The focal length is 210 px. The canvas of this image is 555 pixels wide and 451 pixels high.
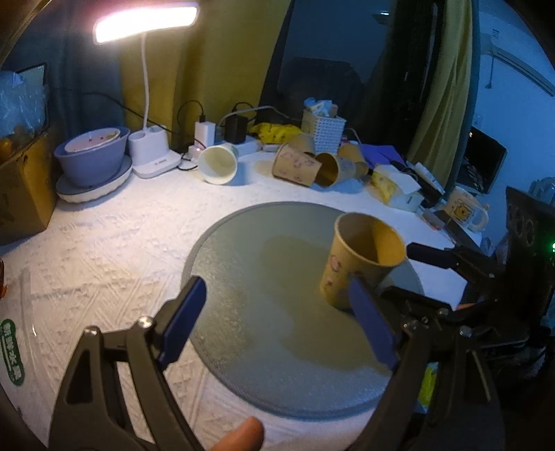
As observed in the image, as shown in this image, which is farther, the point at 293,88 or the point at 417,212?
the point at 293,88

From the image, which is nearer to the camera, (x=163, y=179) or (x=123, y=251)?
(x=123, y=251)

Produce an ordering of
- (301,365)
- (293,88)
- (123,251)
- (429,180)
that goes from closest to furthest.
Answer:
(301,365), (123,251), (429,180), (293,88)

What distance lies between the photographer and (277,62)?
47.1cm

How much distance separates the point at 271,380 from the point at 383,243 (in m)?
0.169

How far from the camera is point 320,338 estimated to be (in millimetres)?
179

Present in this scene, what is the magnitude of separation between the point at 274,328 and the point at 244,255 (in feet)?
0.319

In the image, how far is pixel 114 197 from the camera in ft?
0.934

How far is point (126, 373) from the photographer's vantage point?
112 mm

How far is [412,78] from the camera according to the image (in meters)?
0.744

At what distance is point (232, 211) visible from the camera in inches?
12.53

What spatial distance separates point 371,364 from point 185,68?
1.888 feet

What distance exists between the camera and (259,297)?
0.679 ft

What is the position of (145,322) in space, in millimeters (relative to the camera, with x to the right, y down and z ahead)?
(-54, 41, 69)

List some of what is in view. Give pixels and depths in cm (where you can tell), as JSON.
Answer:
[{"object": "mug", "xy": [465, 212]}, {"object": "cup", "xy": [361, 260], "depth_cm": 15.3}, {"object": "mat", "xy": [243, 278], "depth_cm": 22.3}]

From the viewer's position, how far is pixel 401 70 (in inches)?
29.69

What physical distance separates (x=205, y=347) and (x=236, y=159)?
294mm

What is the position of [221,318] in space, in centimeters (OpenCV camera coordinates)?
(-5.0, 8.9, 18.1)
